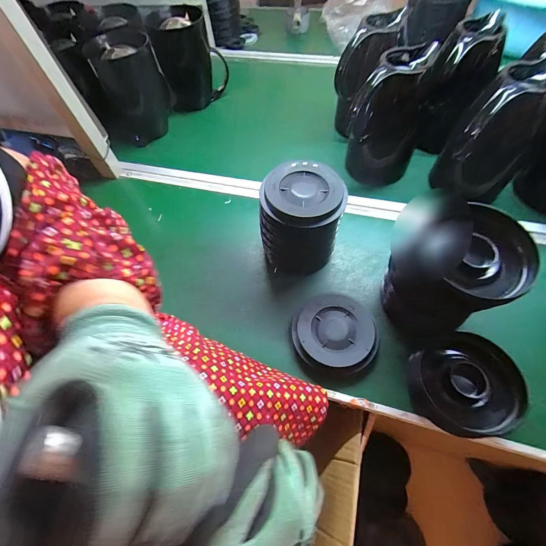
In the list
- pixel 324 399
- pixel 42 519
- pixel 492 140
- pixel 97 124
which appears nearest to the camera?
pixel 42 519

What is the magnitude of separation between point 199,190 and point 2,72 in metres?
0.396

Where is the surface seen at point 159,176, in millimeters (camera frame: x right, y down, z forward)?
(-251, -212, 642)

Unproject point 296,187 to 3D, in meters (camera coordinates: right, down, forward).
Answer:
(0.033, -0.123, 0.416)

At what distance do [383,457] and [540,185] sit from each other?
625 mm

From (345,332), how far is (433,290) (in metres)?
0.133

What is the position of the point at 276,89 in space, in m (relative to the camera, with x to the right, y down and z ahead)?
(0.014, -0.644, 1.024)

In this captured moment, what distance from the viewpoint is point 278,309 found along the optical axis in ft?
1.495

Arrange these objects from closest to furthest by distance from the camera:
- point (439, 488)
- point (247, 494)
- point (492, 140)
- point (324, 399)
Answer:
point (247, 494) < point (324, 399) < point (492, 140) < point (439, 488)

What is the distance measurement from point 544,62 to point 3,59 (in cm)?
86.9

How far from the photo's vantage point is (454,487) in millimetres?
643

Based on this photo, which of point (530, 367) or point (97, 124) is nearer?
point (530, 367)

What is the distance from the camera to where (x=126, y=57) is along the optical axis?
1.861ft

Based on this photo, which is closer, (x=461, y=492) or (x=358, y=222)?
(x=358, y=222)

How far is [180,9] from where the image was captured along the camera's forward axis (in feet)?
2.068

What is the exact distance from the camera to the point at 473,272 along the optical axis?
0.329m

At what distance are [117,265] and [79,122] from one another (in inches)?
18.98

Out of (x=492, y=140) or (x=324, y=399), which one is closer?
(x=324, y=399)

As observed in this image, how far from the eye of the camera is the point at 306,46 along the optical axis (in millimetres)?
1007

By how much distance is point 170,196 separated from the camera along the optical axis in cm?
62.0

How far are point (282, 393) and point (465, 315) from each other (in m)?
0.259

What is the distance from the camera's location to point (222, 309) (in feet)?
1.545

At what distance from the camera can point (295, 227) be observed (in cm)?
39.1
